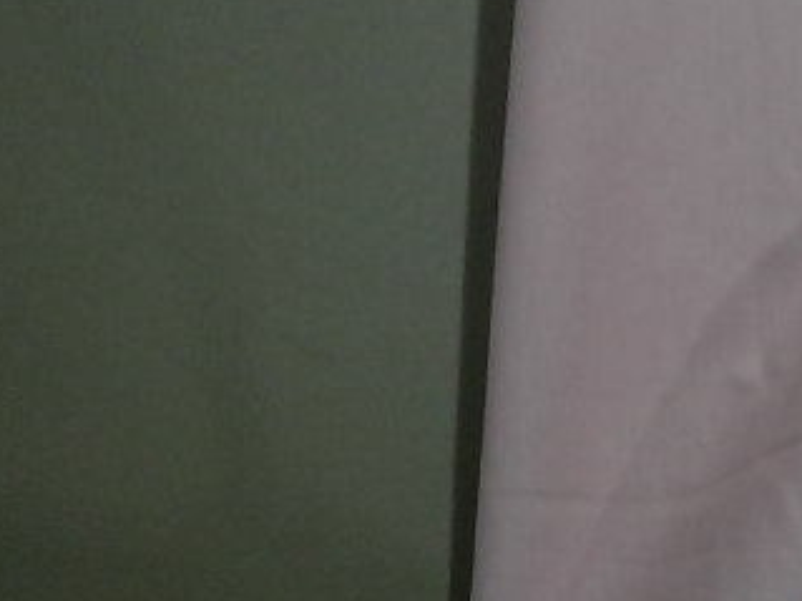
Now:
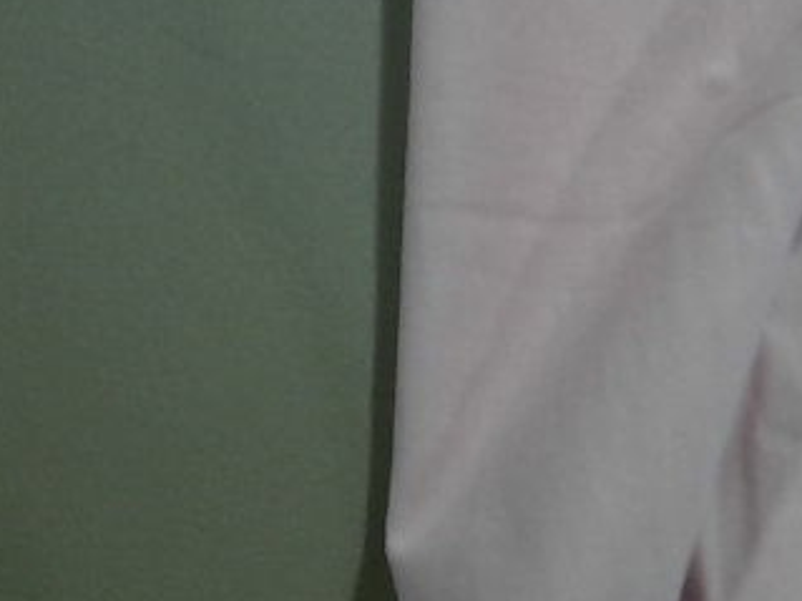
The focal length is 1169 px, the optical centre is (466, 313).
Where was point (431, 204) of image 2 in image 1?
[504, 492]
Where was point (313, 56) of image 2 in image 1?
[407, 361]
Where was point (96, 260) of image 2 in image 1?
[223, 540]
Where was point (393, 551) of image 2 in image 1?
out of view
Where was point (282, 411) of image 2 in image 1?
out of view
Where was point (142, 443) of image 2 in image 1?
out of view
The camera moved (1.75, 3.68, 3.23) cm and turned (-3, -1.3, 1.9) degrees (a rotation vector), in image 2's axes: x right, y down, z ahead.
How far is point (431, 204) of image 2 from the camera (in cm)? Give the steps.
In image 1: (504, 492)
Lens distortion: small
Without the rotation = (504, 492) rotated by (3, 1.3, -1.9) degrees = (535, 428)
Parallax in y = 428 - 204 = 224 px
Pixels from centre = 428 - 313 = 115 px
Depth = (focal length × move down - pixels from centre × move ahead) / parallax = (1169 × 3.68 - 115 × 3.23) / 224 = (4301.92 - 371.45) / 224 = 3930.47 / 224 = 17.5 cm
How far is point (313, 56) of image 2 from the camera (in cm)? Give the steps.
In image 1: (407, 361)
Lens distortion: small
Without the rotation = (407, 361) rotated by (3, 1.3, -1.9) degrees = (434, 301)
Parallax in y = 301 - 56 = 245 px
Pixels from centre = 301 - 313 = -12 px
Depth = (focal length × move down - pixels from centre × move ahead) / parallax = (1169 × 3.68 - (-12) × 3.23) / 245 = (4301.92 - (-38.76)) / 245 = 4340.68 / 245 = 17.7 cm
